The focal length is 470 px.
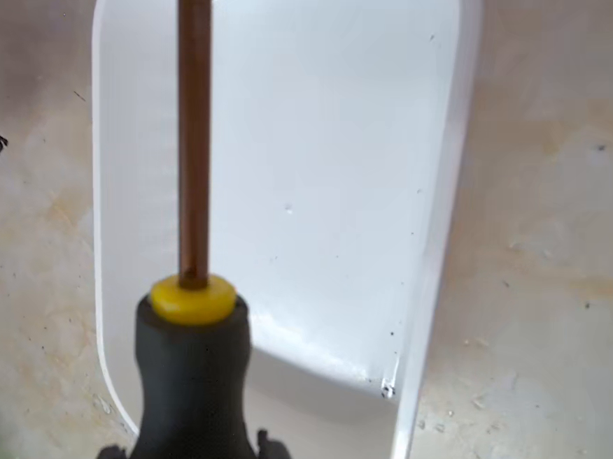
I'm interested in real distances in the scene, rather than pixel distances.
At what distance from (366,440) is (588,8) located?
193mm

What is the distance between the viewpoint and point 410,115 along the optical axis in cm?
21.7

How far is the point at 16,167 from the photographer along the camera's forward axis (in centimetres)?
34.7

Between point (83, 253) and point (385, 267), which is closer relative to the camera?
point (385, 267)

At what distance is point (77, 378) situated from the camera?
0.368 metres

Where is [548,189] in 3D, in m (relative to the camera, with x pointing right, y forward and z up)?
(0.086, 0.205, 0.014)

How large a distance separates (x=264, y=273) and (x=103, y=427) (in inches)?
8.64

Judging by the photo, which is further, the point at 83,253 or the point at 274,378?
the point at 83,253

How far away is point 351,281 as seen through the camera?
0.806 feet

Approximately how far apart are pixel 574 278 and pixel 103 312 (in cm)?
21.2

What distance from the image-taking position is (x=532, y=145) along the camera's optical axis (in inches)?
8.01

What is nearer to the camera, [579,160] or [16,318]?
[579,160]

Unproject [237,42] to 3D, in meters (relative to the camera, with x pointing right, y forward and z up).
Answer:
(-0.037, 0.239, 0.090)

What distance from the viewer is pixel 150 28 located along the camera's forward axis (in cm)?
21.8

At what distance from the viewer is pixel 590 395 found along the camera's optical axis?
218 mm

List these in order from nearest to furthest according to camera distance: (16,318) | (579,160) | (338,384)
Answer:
(579,160) → (338,384) → (16,318)

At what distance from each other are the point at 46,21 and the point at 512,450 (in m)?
0.364

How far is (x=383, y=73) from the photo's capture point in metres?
0.217

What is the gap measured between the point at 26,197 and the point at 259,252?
0.225 metres

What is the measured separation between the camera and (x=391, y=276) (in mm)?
237

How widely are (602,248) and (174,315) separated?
7.11 inches

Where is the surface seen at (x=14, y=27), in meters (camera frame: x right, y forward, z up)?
(-0.225, 0.319, 0.149)

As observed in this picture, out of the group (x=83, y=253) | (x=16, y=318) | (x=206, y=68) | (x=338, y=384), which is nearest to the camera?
(x=206, y=68)
